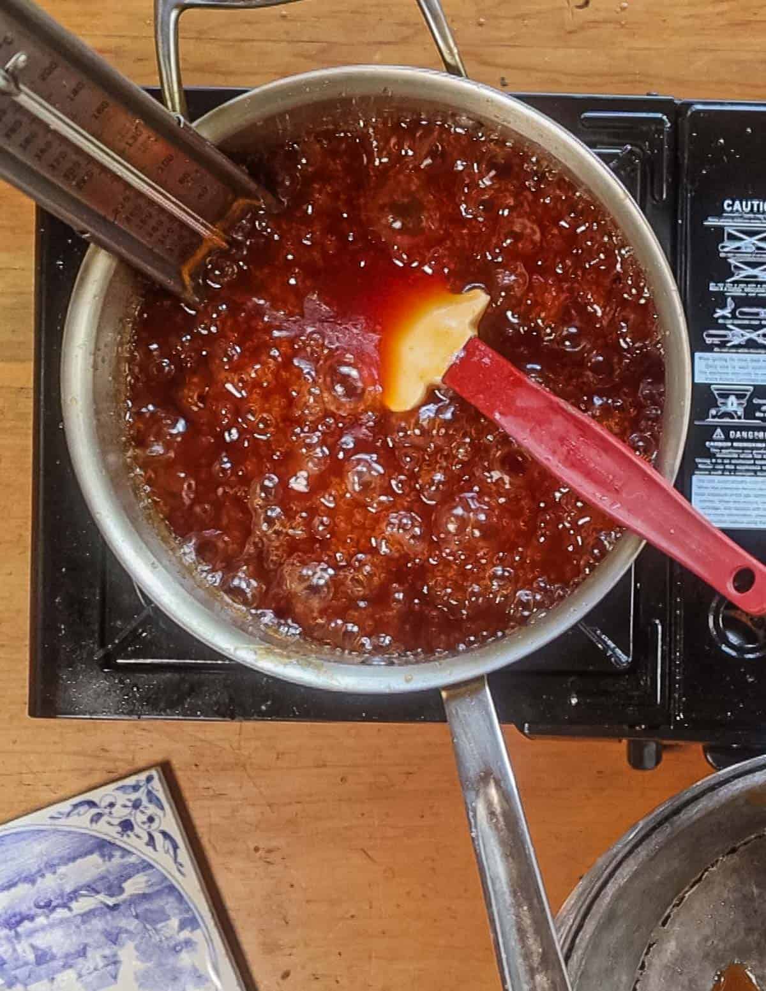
The pot rim at <195, 605> and point <685, 543>: distance?
A) 203 mm B) 100 mm C) 409 mm D) 50 mm
-> A
Point <60, 677> is how far from point <484, 792>?
A) 209 mm B) 92 mm C) 316 mm D) 138 mm
-> A
Along the viewing direction, how far away is the pot rim at <195, 605>?
A) 332 mm B) 621 mm C) 1162 mm
-> B
How far away from the viewer does point <484, 792> sit?
A) 598 mm B) 425 mm
-> A
Tell me the distance from the viewpoint to point <685, 543>.
A) 598 mm B) 215 mm C) 425 mm D) 302 mm
-> A
Work out how far point <60, 677> is from the camera's viewpoint.
A) 1128 mm B) 682 mm
-> B
Depth reading at point <297, 91>?
A) 1049 mm B) 3188 mm C) 1829 mm D) 602 mm
-> D
